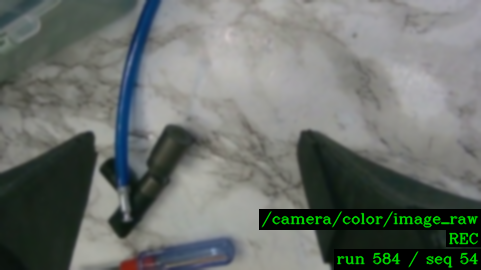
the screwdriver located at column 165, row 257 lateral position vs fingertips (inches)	1.5 left
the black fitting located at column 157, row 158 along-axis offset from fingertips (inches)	2.9
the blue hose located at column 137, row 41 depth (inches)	13.1
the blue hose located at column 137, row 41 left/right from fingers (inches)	2.5 left
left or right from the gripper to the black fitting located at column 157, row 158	left
